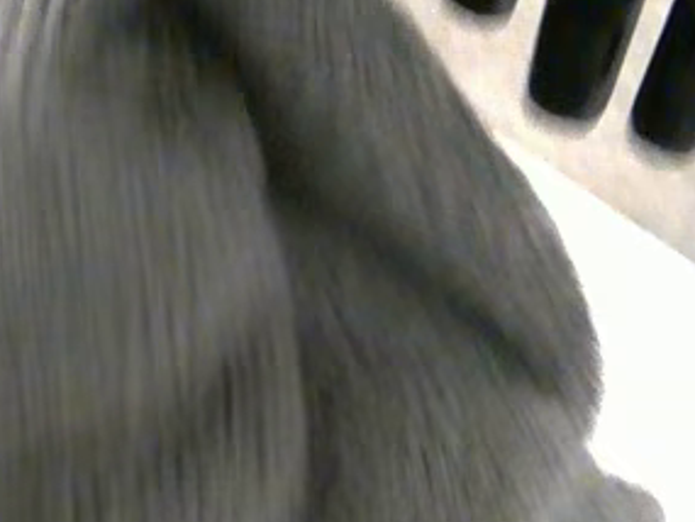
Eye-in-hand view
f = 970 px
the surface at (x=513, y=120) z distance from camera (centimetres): 66.8
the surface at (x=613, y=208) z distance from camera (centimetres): 63.1
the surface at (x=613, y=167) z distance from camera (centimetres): 63.1
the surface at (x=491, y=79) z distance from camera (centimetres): 67.4
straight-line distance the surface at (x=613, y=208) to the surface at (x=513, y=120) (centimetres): 9.3
